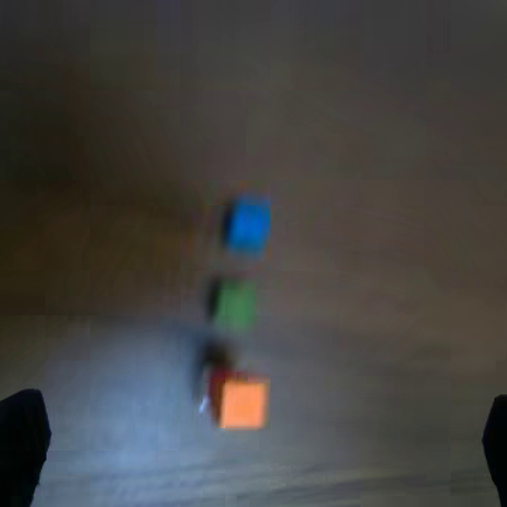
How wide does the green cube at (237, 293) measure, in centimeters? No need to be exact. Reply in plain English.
The physical width of the green cube at (237, 293) comes out to 3 centimeters.
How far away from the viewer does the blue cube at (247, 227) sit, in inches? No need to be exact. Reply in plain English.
Seen from the camera, the blue cube at (247, 227) lies at a depth of 14 inches.
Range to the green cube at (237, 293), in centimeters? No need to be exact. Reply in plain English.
The estimated depth of the green cube at (237, 293) from the camera is 36 centimeters.
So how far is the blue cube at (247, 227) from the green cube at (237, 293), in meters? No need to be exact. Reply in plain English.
The blue cube at (247, 227) and the green cube at (237, 293) are 0.05 meters apart.
